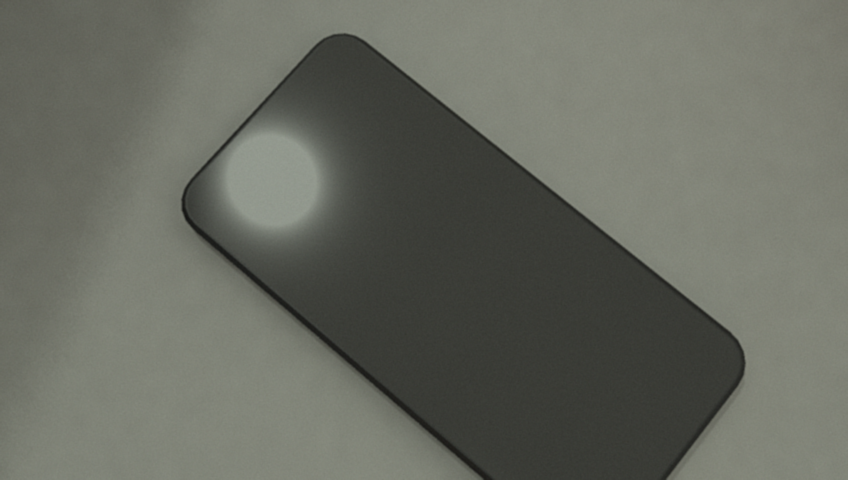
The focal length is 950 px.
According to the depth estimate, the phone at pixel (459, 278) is 0.25 meters from the camera.
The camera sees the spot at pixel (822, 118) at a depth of 0.27 meters.
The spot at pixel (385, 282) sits 0.25 meters from the camera.
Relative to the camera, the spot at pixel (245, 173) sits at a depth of 0.25 meters.
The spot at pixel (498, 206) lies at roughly 0.25 meters from the camera.
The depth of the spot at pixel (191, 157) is 0.26 meters.
